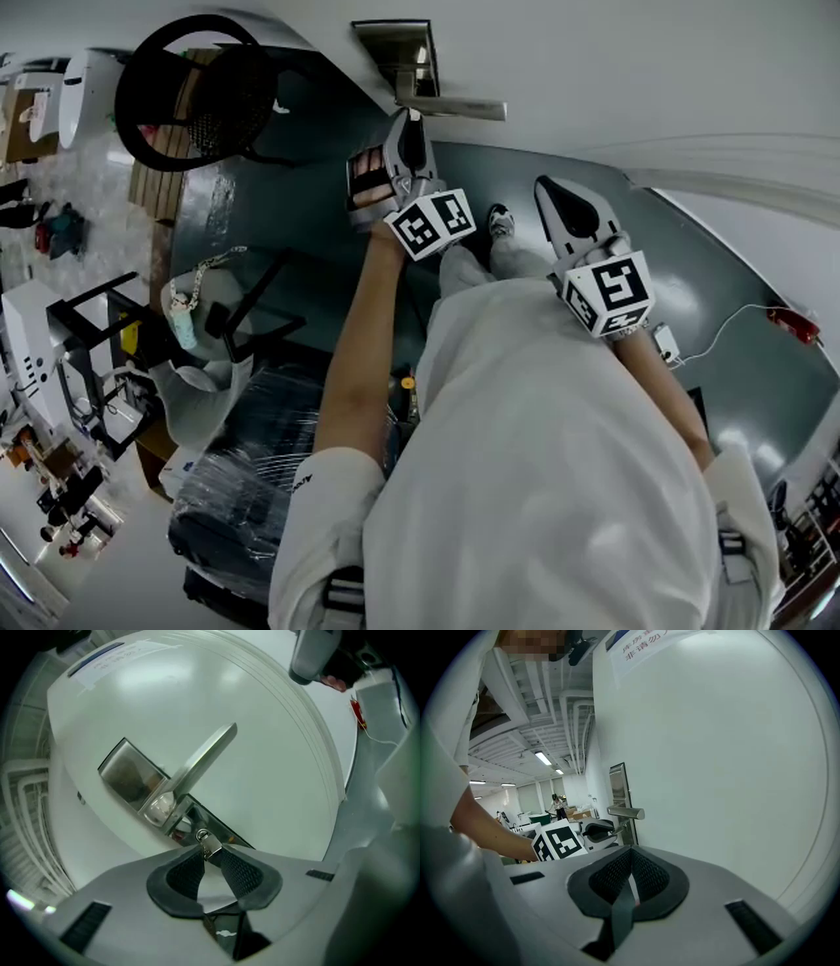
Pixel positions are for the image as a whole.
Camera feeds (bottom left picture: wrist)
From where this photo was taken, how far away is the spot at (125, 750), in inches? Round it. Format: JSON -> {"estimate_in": 4}
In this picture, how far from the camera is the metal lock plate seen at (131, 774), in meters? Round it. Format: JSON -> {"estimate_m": 0.11}
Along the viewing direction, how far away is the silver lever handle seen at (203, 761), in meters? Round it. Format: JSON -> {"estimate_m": 0.09}
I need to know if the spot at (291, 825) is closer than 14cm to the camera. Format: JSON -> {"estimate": false}
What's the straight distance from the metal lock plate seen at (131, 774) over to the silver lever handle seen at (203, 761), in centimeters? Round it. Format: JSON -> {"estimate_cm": 10}
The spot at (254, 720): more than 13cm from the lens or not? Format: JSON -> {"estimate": true}
